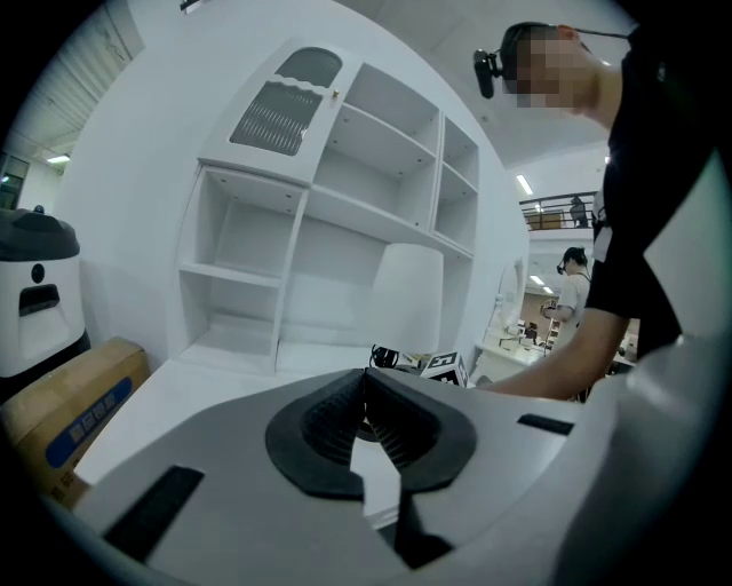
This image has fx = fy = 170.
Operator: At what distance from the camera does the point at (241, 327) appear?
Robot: 55.1 centimetres
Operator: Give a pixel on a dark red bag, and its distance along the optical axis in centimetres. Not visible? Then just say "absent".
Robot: absent
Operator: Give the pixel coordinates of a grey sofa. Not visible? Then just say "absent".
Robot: absent
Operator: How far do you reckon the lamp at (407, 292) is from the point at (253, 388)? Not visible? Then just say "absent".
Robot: 39.7 centimetres
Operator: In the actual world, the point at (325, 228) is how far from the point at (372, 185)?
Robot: 29.0 centimetres
